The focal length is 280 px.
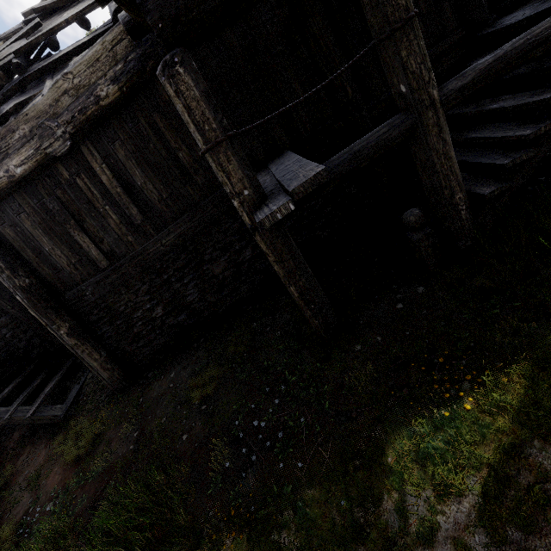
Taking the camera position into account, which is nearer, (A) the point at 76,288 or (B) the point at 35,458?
(A) the point at 76,288

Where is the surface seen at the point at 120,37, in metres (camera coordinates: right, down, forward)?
(-2.48, -3.79, 4.39)

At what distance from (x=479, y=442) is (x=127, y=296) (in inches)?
251

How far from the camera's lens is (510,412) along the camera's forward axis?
2369mm

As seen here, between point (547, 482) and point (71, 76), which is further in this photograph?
point (71, 76)

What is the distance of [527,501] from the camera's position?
74.8 inches

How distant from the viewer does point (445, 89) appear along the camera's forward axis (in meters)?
3.16

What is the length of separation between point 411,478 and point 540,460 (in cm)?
92

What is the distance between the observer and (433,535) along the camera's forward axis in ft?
6.67

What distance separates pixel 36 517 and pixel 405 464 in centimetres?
665

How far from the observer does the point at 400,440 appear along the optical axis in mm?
2709

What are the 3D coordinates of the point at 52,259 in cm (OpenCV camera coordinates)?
(-462, -33, 570)

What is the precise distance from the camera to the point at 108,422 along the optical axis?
6.22 metres

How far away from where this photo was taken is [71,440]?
20.3ft

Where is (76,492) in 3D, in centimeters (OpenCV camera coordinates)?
(-365, 399, 505)

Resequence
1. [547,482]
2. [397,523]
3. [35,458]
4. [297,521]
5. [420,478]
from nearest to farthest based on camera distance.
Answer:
[547,482] → [397,523] → [420,478] → [297,521] → [35,458]

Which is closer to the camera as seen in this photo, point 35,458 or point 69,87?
point 69,87

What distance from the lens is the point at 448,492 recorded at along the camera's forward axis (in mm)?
2182

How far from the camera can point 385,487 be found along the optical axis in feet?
7.77

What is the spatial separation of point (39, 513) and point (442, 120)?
9.21 meters

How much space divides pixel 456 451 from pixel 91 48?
7.17 meters

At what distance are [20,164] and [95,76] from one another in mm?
2070

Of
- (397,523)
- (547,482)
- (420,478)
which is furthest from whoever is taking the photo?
(420,478)
